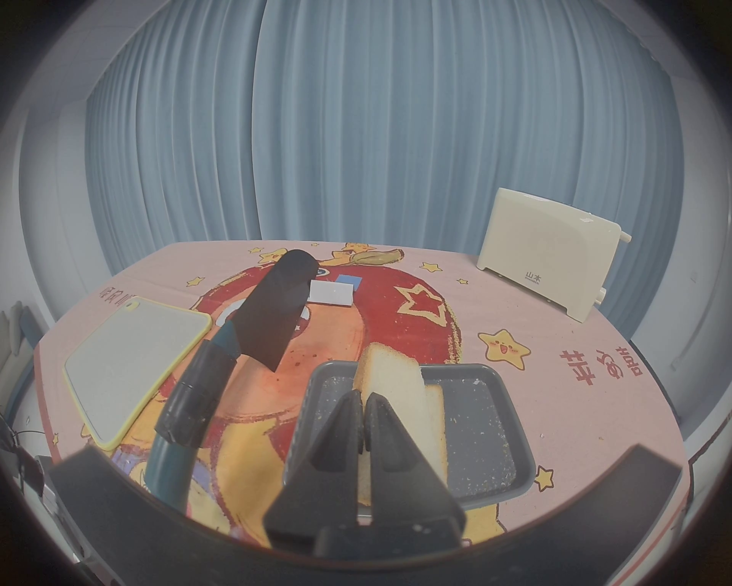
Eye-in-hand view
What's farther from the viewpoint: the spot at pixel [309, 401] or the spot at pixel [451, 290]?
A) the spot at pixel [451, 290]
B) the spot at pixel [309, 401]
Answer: A
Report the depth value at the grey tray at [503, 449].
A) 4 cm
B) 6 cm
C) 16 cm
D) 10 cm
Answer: D
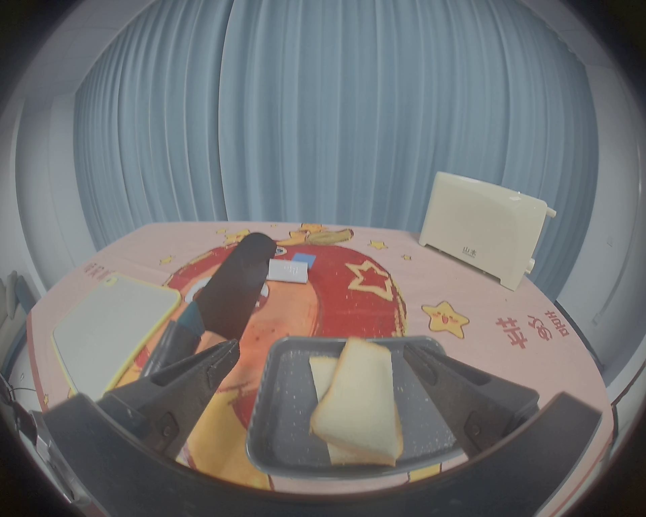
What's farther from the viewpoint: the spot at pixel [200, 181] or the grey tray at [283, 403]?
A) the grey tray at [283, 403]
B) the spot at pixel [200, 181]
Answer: B
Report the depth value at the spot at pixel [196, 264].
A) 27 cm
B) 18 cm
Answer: A
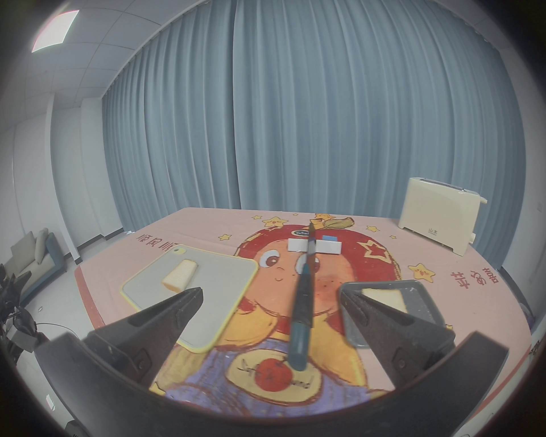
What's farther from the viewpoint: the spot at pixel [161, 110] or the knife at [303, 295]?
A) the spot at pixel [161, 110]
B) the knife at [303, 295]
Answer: A
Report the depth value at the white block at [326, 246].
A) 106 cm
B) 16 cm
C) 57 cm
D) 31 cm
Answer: D
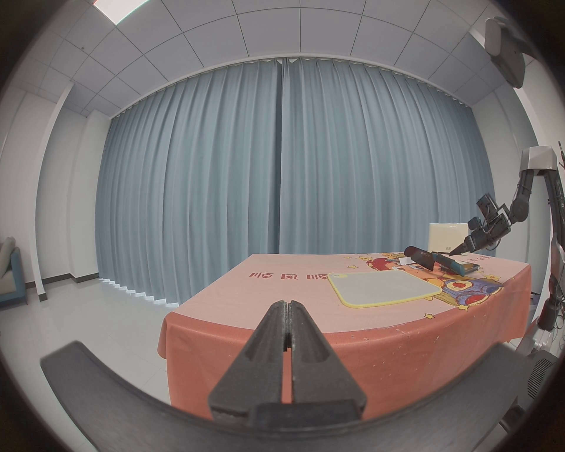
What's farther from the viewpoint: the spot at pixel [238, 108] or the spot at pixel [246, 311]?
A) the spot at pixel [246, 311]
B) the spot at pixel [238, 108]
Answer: B
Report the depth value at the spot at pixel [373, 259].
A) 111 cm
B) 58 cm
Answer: B
